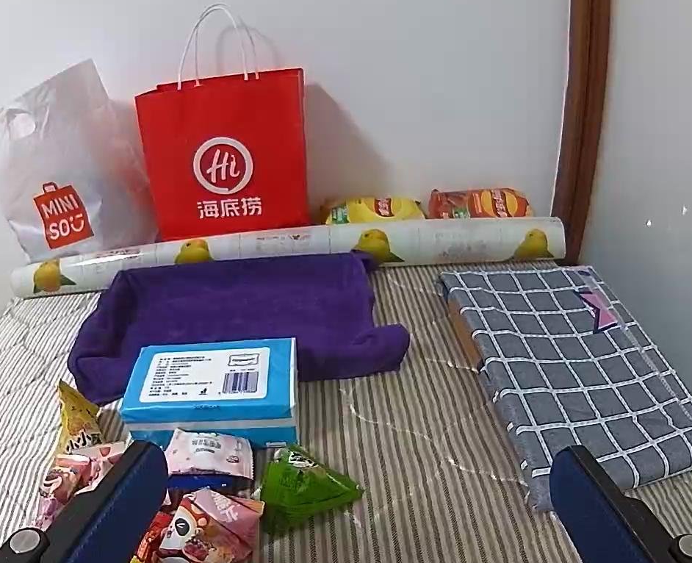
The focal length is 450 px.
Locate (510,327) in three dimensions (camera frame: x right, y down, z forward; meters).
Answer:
(0.178, 0.048, 0.465)

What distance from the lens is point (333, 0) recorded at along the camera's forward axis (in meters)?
0.600

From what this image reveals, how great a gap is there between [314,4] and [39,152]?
1.498 ft

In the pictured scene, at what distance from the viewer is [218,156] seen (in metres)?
0.588

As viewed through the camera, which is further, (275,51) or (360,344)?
(275,51)

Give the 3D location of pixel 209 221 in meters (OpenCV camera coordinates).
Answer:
(-0.200, -0.090, 0.641)

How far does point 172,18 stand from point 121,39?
0.298ft

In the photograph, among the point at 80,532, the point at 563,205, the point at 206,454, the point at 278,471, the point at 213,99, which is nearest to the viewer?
the point at 80,532

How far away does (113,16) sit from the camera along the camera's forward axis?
566 mm

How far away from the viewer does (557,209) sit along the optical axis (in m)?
0.790

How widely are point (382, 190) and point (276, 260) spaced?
0.255 metres

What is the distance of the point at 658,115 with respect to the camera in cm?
51.4

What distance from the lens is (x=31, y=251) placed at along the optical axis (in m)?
0.598

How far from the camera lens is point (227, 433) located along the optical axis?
363 mm

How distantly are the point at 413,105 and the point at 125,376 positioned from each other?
1.903 feet

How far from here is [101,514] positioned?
7.3 centimetres

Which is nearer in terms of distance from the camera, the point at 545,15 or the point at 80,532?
the point at 80,532

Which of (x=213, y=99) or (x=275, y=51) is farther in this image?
(x=275, y=51)

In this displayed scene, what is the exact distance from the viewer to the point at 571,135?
70.3 cm

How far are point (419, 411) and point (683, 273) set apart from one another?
0.433 m

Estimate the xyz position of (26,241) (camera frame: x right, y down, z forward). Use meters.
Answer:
(-0.509, -0.074, 0.591)

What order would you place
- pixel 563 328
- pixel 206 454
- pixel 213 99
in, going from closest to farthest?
pixel 206 454 → pixel 563 328 → pixel 213 99

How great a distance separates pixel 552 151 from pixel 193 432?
29.26 inches
